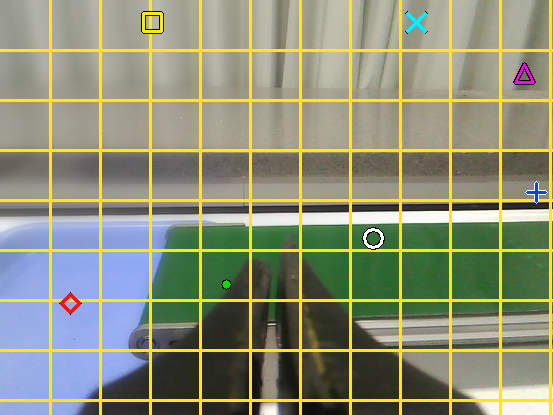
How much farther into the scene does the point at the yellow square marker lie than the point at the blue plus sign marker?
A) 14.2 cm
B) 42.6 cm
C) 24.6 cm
B
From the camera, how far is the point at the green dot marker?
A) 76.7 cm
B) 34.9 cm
B
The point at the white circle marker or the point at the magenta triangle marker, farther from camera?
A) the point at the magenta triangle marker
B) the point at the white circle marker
A
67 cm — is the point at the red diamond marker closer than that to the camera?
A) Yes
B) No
A
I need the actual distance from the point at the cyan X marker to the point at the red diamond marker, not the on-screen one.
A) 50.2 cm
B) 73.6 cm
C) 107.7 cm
C
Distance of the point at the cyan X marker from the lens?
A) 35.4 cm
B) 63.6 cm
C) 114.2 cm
C
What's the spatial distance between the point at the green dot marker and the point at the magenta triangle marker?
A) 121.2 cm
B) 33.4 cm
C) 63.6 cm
A
